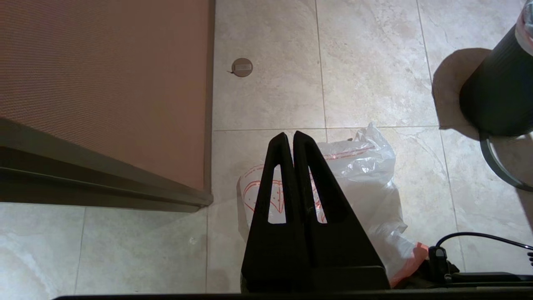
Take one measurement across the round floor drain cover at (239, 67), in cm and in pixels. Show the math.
Actual span ~ 5.6 cm
Opposite edges: (232, 67), (252, 67)
Span in the image = 252 - 232 = 20 px
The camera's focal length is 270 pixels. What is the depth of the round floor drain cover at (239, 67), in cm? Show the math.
Distance = focal length * actual span / span in the image = 270 * 5.6 / 20 = 75.6 cm
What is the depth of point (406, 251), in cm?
47.9
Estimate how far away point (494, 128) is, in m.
0.65
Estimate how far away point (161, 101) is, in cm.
37.9
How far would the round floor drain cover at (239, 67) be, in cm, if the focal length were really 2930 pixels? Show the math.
Distance = focal length * actual span / span in the image = 2930 * 5.6 / 20 = 820.4 cm
